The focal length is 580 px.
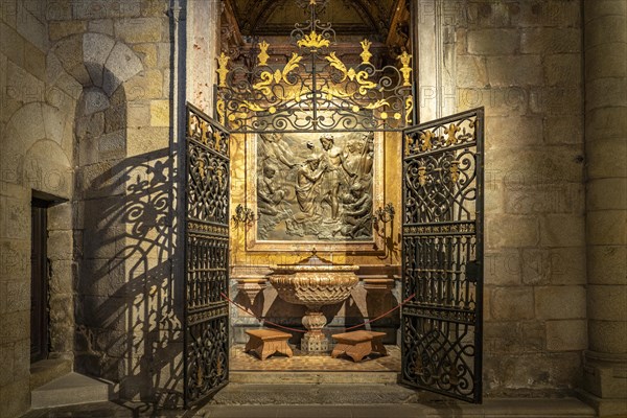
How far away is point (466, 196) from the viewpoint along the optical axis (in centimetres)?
473

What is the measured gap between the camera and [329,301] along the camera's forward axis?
19.0 feet

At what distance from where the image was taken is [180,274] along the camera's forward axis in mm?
4594

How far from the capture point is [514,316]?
4648 mm

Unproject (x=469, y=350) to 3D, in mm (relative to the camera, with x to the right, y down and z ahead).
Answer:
(1260, 1142, 4676)

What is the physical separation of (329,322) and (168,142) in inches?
118

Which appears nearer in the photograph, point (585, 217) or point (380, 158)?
point (585, 217)

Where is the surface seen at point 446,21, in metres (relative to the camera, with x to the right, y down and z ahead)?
(1.10, -1.54, 4.77)

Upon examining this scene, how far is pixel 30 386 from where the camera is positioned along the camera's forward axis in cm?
444

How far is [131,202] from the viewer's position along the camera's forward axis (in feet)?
15.4

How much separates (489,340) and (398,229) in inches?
88.3

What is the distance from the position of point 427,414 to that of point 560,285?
150 centimetres

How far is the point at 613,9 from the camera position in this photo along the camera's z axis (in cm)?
453

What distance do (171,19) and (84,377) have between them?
10.0 ft

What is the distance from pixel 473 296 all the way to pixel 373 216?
7.99ft

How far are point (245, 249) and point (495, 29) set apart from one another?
3.59m

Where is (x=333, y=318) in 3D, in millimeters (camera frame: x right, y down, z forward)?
(233, 1247, 6621)

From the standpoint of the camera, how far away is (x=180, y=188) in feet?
15.2

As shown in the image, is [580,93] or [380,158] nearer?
[580,93]

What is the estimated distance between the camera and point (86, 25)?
4.82m
